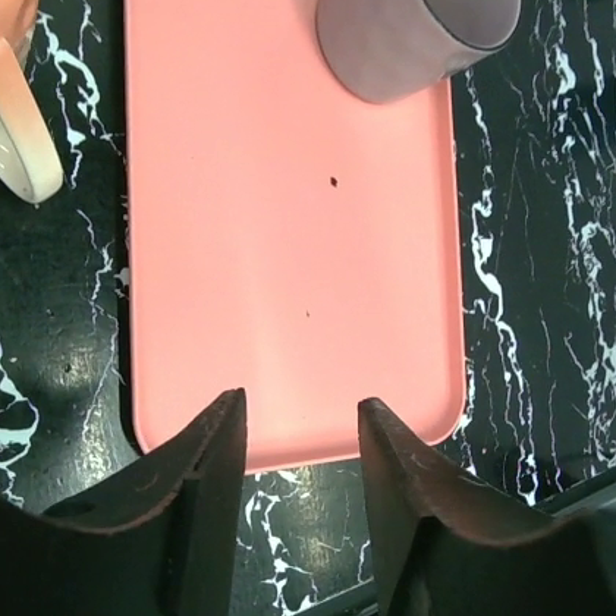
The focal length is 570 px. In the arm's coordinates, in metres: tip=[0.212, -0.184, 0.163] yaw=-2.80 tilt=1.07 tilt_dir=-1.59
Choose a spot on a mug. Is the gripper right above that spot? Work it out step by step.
Mug: pixel (396, 34)
Where the gripper would land: (139, 395)
Error right in the image ~ 0.110 m
Error up in the image ~ 0.189 m
Image right, in the arm's axes = (cos(yaw), sin(yaw)) = (cos(-2.80), sin(-2.80)) = (-0.942, -0.335)
Image up, in the arm's axes = (-sin(yaw), cos(yaw)) = (0.335, -0.942)
Move = error right * image right + error up * image up = 0.110 * (-0.942, -0.335) + 0.189 * (0.335, -0.942) = (-0.040, -0.215) m
New position = tip + move = (0.212, -0.184) + (-0.040, -0.215) = (0.172, -0.399) m
Distance to move = sqrt((-0.040)**2 + (-0.215)**2) = 0.219 m
Lined up (within 0.02 m)? 0.219 >= 0.02, so no
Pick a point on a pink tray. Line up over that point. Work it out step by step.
Pink tray: pixel (297, 264)
Where the gripper would land: (139, 395)
Error right in the image ~ 0.089 m
Error up in the image ~ 0.074 m
Image right, in the arm's axes = (cos(yaw), sin(yaw)) = (cos(-2.80), sin(-2.80)) = (-0.942, -0.335)
Image up, in the arm's axes = (-sin(yaw), cos(yaw)) = (0.335, -0.942)
Move = error right * image right + error up * image up = 0.089 * (-0.942, -0.335) + 0.074 * (0.335, -0.942) = (-0.059, -0.100) m
New position = tip + move = (0.212, -0.184) + (-0.059, -0.100) = (0.153, -0.284) m
Distance to move = sqrt((-0.059)**2 + (-0.100)**2) = 0.116 m
Lined up before the move (within 0.02 m)? 0.116 >= 0.02, so no
